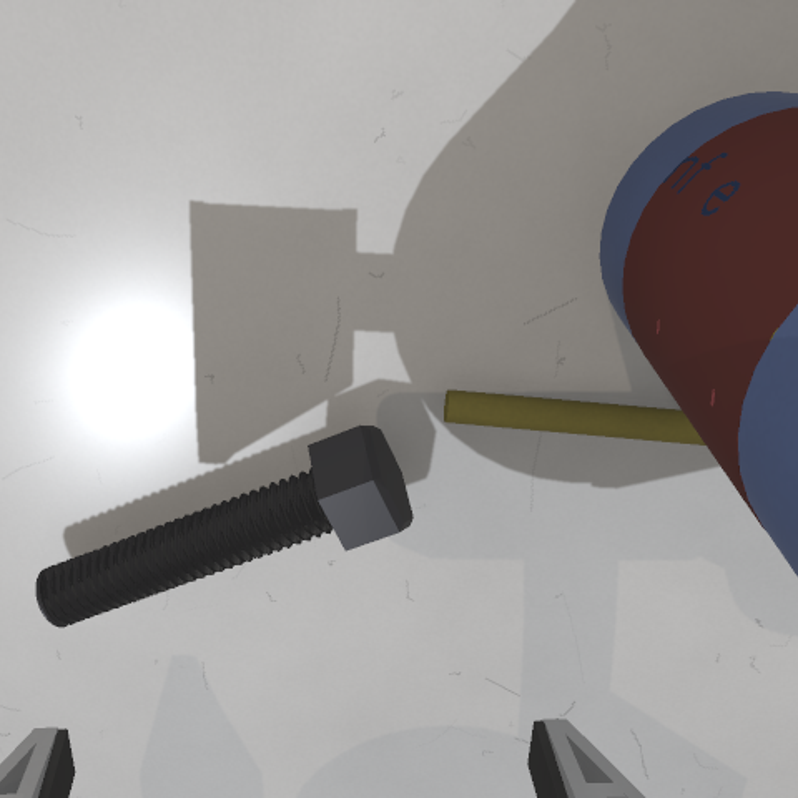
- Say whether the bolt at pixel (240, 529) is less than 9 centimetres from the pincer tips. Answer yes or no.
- Yes
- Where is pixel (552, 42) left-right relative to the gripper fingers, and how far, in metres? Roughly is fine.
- Right: 0.04 metres
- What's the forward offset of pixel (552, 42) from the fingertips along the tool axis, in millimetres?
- Roughly 47 millimetres
